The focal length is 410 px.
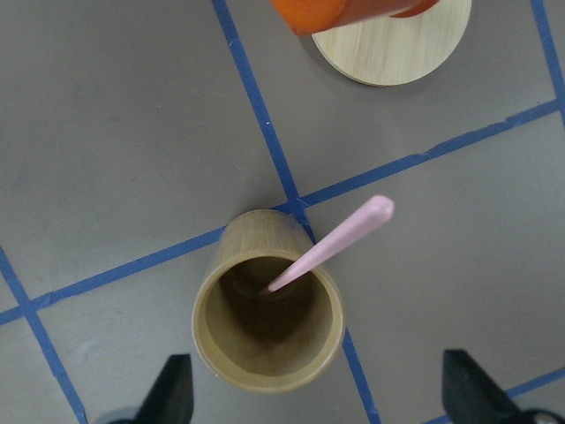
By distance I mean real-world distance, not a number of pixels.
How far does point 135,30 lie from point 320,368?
273 millimetres

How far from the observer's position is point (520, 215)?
35.2 centimetres

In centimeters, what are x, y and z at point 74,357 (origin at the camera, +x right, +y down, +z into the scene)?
(-18.2, 12.6, 34.7)

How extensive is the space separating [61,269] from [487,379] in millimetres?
324

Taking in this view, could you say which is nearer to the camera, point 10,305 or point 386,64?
point 386,64

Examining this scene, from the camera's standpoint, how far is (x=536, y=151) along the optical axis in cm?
34.4

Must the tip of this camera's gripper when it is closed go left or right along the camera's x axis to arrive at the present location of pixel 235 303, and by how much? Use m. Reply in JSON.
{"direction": "left", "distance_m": 0.050}

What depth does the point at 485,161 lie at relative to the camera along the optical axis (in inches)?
13.48

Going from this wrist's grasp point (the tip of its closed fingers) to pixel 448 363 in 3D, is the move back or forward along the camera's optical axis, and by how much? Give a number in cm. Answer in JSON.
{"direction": "back", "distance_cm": 1.9}

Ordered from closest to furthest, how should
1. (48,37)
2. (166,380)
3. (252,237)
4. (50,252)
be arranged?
(166,380) → (252,237) → (48,37) → (50,252)

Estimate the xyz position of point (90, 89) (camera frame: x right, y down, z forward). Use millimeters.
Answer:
(-151, -92, 312)

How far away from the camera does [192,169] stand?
32.7 centimetres

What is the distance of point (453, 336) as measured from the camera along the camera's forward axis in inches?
14.44

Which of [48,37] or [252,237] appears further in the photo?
[48,37]

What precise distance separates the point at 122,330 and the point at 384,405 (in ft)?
0.797

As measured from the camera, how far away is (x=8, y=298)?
33.4cm

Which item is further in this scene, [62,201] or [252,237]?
[62,201]

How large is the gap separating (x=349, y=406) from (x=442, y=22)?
1.097 ft

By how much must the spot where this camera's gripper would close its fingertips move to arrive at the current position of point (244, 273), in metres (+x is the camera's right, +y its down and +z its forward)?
(-0.046, -0.008, 0.169)

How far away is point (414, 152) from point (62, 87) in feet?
0.925

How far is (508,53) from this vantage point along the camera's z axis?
32.9cm

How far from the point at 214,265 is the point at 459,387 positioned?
0.457 feet

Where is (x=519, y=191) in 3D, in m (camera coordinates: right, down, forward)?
(0.198, -0.015, 0.349)

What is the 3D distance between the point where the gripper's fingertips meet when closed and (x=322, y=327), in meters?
0.087

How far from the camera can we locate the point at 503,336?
37.0 cm

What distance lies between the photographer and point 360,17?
0.178m

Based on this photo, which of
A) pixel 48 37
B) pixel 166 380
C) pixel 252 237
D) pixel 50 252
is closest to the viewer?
pixel 166 380
